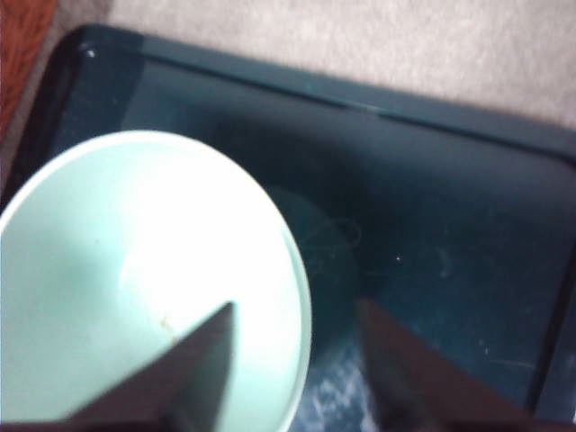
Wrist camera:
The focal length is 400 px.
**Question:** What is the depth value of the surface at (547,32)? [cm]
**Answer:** 16.2

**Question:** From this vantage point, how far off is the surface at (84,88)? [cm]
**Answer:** 21.0

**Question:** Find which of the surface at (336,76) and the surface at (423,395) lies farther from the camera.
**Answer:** surface at (336,76)

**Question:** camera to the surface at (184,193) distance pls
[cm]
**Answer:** 16.4

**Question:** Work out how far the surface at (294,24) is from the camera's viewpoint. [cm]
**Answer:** 18.8

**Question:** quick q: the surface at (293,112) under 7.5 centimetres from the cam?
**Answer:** no

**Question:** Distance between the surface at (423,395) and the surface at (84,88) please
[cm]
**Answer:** 21.3

